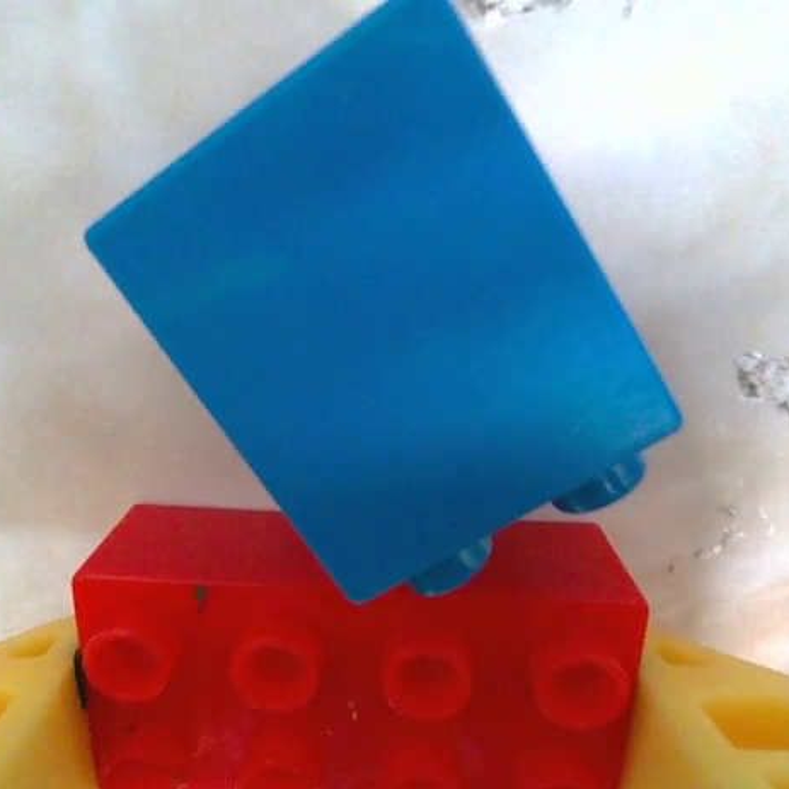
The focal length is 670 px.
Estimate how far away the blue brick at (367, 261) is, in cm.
5.2
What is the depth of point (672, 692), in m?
0.071
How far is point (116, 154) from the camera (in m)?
0.079
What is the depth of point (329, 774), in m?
0.080
